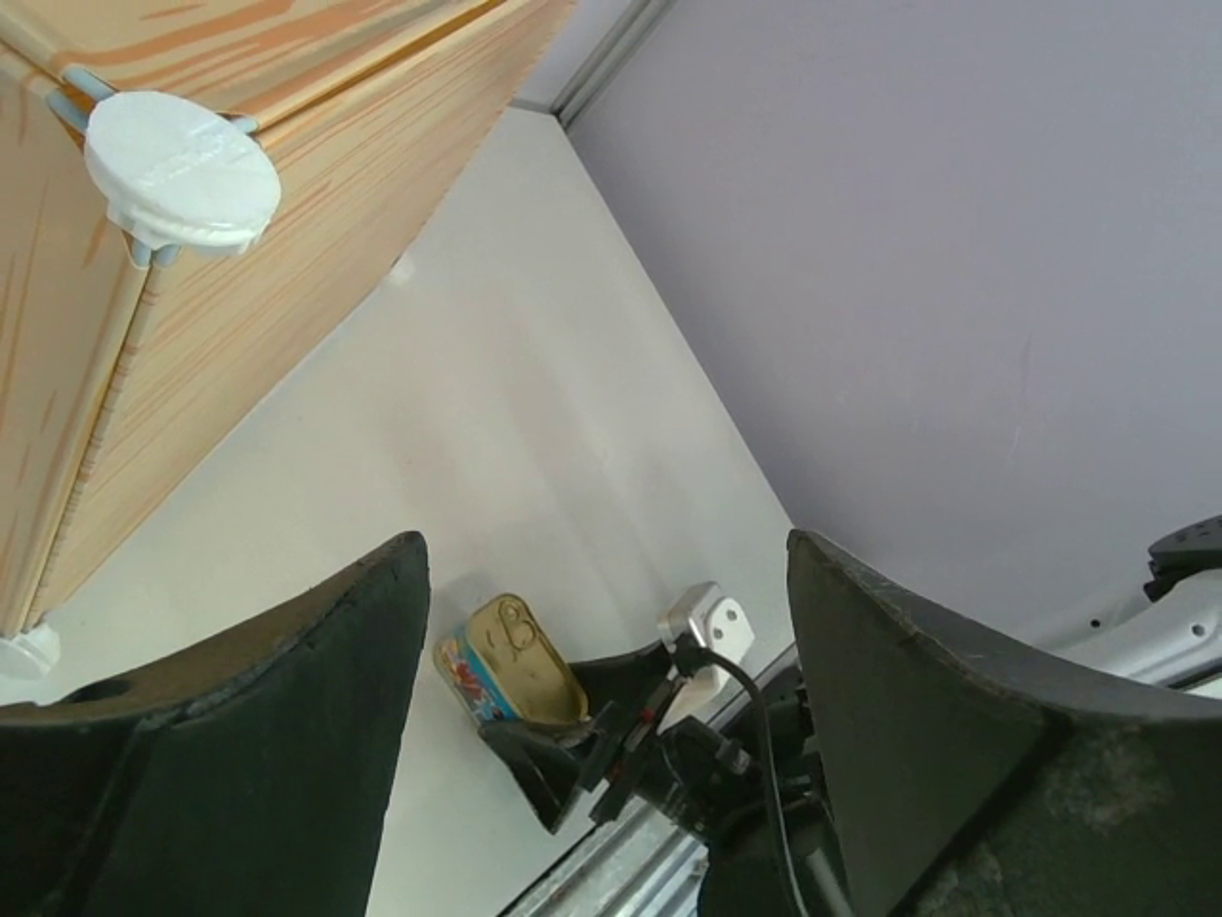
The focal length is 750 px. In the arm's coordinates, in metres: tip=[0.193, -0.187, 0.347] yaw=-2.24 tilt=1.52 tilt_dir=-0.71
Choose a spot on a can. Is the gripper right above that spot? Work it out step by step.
Can: at (499, 660)
Spot straight below the gripper: (174, 819)
Offset right in the image ≈ 0.150 m
Offset up in the image ≈ 0.105 m
Image right, in the arm's axes = (cos(yaw), sin(yaw)) = (cos(-2.24), sin(-2.24)) = (-0.620, -0.784)
Image up, in the arm's axes = (-sin(yaw), cos(yaw)) = (0.784, -0.620)
Move = offset right × image right + offset up × image up = 0.150 × (-0.620, -0.784) + 0.105 × (0.784, -0.620) = (-0.011, -0.183) m
Goal = tip + move = (0.193, -0.187) + (-0.011, -0.183) = (0.182, -0.370) m
Distance to move = √((-0.011)² + (-0.183)²) = 0.183 m
Lined up (within 0.02 m)? 0.183 ≥ 0.02, so no
